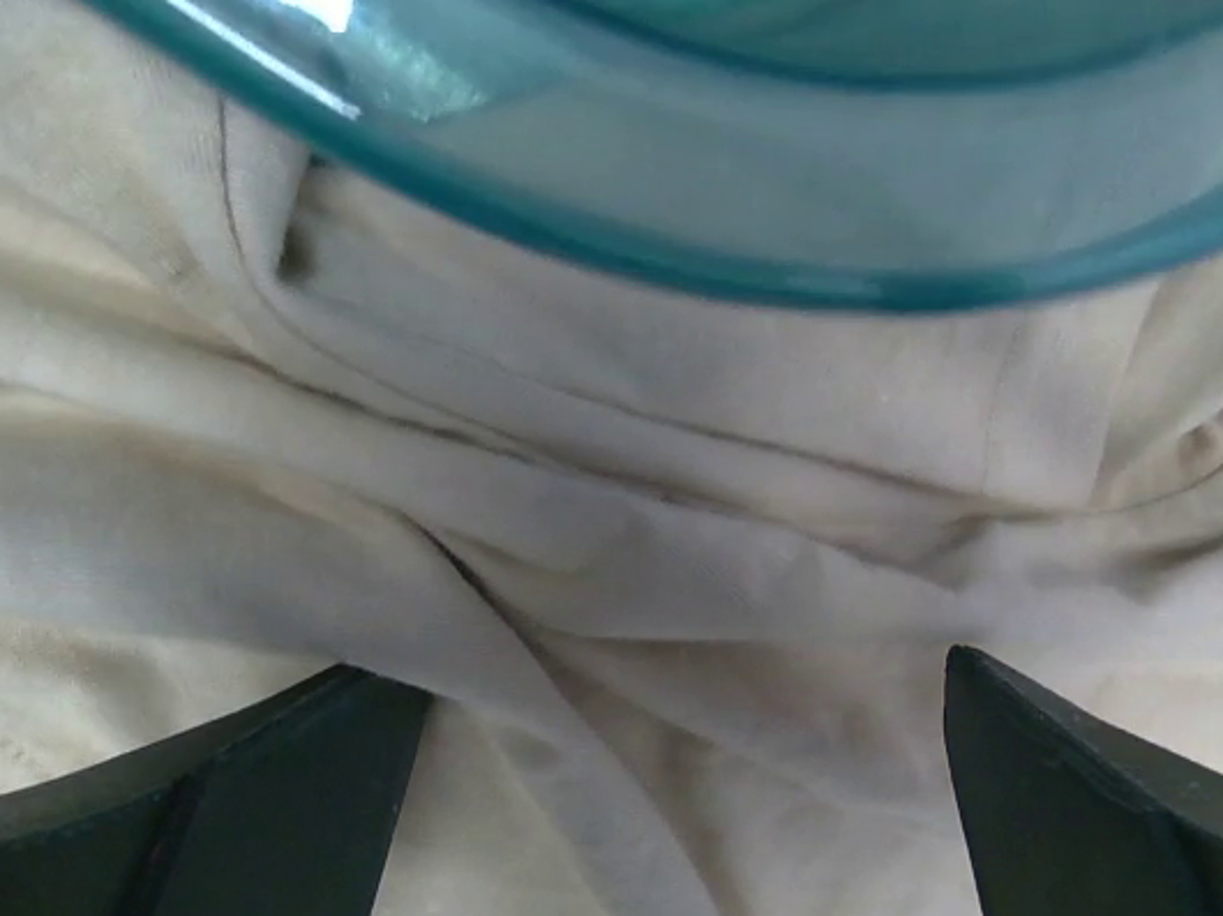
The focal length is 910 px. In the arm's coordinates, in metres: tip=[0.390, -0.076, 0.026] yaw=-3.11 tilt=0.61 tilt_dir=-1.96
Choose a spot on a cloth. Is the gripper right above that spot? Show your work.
Cloth: pixel (677, 543)
Spot straight below the gripper: (671, 645)
Gap right in the image: about 0.001 m
Gap up in the image: about 0.018 m
Image right, in the arm's axes = (cos(yaw), sin(yaw)) = (cos(-3.11), sin(-3.11)) = (-1.000, -0.032)
Image up, in the arm's axes = (-sin(yaw), cos(yaw)) = (0.032, -1.000)
Move = gap right * image right + gap up * image up = 0.001 * (-1.000, -0.032) + 0.018 * (0.032, -1.000) = (0.000, -0.018) m
Target = tip + move = (0.390, -0.076) + (0.000, -0.018) = (0.390, -0.094) m
Distance to move = sqrt(0.000^2 + (-0.018)^2) = 0.018 m
Lined up (within 0.02 m)? 0.018 < 0.02, so yes
